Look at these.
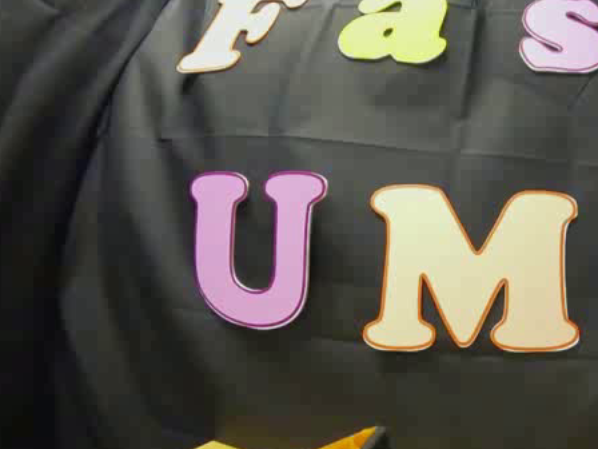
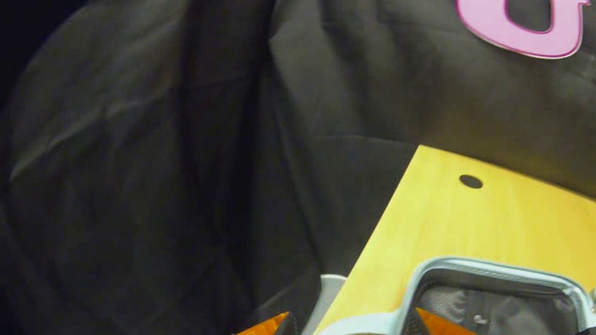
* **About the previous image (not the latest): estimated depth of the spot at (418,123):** 670 millimetres
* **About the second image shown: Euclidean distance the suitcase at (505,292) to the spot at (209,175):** 508 millimetres
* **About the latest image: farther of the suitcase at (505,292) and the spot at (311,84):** The spot at (311,84)
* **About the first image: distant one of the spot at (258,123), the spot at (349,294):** The spot at (258,123)
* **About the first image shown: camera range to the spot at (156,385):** 879 millimetres
